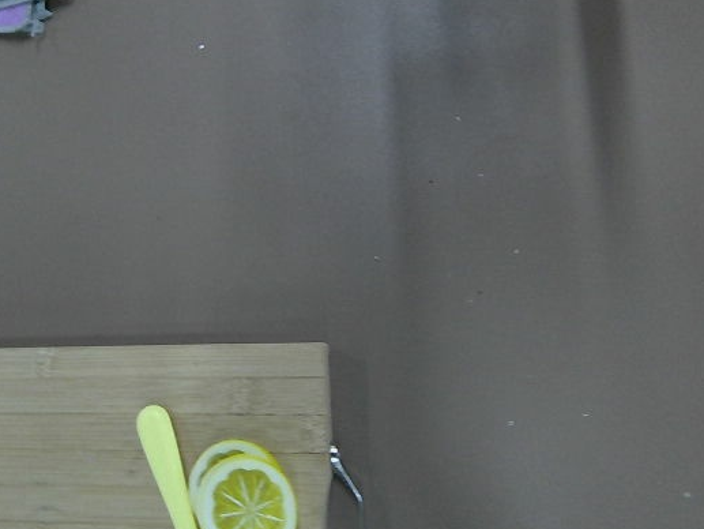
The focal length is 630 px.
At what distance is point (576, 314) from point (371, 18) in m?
0.230

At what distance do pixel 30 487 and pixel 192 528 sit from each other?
11.5 cm

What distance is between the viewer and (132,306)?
0.417 metres

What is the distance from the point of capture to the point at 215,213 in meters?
0.416

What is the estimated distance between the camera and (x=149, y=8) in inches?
17.12

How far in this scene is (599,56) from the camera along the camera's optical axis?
1.300ft

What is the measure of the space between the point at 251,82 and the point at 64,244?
0.170m

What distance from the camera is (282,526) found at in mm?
359

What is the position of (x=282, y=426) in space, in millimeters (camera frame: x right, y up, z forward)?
(-42, -97, 380)

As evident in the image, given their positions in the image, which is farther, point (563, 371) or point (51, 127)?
point (51, 127)

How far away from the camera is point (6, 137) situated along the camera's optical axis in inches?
17.29

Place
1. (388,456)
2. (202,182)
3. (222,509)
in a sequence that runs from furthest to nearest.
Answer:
(202,182), (388,456), (222,509)

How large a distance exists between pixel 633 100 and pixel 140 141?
32.0 cm

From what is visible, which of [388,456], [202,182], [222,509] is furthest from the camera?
[202,182]

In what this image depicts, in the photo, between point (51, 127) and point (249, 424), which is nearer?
point (249, 424)

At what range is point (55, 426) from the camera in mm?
398

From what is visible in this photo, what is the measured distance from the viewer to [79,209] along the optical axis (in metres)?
0.428

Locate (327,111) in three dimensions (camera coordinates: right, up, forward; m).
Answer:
(-0.016, 0.101, 0.413)

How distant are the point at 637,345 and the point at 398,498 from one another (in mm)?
169

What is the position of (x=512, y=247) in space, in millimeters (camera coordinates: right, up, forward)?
(98, 11, 392)

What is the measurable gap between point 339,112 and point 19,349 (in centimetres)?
26.3

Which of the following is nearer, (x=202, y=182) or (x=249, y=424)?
(x=249, y=424)

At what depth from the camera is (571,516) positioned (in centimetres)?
37.4
